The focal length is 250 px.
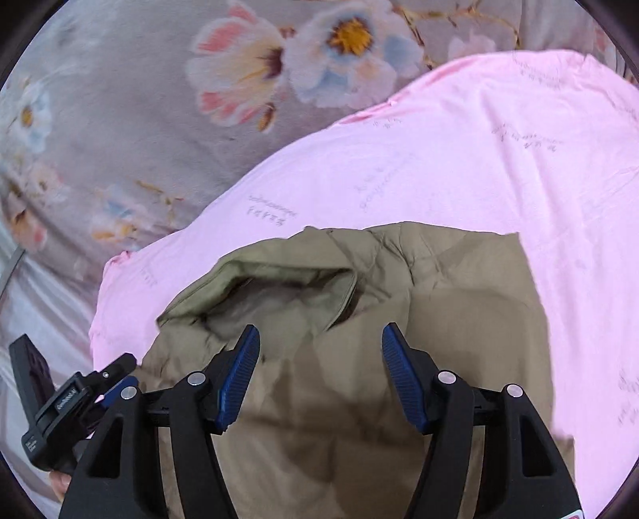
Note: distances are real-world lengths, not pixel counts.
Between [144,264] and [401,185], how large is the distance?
0.57 metres

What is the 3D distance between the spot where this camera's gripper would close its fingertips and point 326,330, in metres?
0.04

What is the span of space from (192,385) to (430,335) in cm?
11.6

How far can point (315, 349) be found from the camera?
0.502 ft

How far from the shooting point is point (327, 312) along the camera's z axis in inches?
6.89

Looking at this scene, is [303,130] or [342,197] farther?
[303,130]

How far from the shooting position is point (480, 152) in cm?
20.4

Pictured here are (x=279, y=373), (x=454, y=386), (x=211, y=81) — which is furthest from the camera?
(x=211, y=81)

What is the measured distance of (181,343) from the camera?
0.24m

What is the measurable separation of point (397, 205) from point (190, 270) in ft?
1.16

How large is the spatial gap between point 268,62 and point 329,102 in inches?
4.85

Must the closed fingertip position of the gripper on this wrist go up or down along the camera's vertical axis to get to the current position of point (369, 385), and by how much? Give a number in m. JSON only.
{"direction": "down", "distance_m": 0.030}

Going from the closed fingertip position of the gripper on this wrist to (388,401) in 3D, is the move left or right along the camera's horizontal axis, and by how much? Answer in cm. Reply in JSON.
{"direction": "right", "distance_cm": 3.6}

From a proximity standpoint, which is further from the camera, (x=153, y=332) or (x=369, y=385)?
(x=153, y=332)

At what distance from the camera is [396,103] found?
1.039ft

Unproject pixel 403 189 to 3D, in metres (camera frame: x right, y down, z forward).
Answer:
(0.084, -0.079, 0.232)

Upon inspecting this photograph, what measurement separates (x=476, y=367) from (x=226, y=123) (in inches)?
17.47

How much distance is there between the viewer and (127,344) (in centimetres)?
38.2

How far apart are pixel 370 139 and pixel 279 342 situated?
0.904ft

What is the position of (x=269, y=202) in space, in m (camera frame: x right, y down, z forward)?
(-0.072, -0.092, 0.334)

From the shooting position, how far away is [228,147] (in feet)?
1.26

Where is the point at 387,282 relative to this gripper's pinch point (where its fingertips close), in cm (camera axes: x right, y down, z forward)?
(4.6, -2.6, 4.0)

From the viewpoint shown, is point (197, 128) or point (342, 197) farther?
point (197, 128)

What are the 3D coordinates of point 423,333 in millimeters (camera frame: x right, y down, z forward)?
(57, 37, 125)

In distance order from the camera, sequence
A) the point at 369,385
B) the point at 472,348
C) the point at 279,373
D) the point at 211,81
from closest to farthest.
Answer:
the point at 472,348
the point at 369,385
the point at 279,373
the point at 211,81

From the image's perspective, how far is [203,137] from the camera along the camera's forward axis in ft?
1.15

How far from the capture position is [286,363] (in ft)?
0.52
